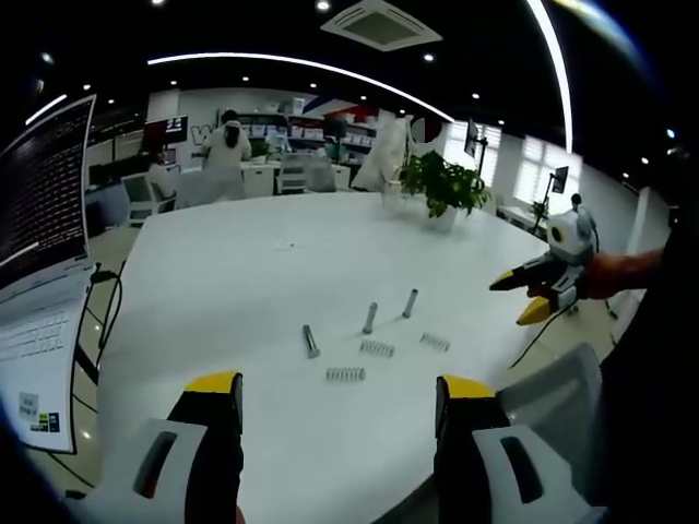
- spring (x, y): (346, 374)
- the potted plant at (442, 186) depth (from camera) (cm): 81.2
